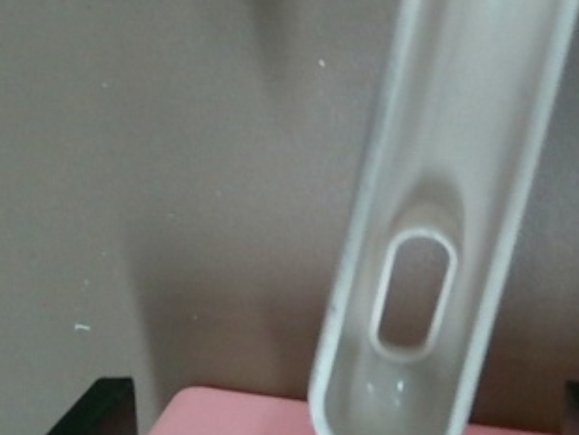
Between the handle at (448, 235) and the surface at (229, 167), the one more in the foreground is the handle at (448, 235).
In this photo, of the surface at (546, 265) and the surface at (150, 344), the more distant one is the surface at (150, 344).
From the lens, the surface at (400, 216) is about 14cm away.
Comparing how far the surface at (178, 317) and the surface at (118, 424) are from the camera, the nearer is the surface at (118, 424).
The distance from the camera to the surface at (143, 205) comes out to 25cm.
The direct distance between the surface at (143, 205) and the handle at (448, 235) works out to 14cm.
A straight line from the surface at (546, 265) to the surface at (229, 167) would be 11cm long.
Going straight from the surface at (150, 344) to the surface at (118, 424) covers 13cm.
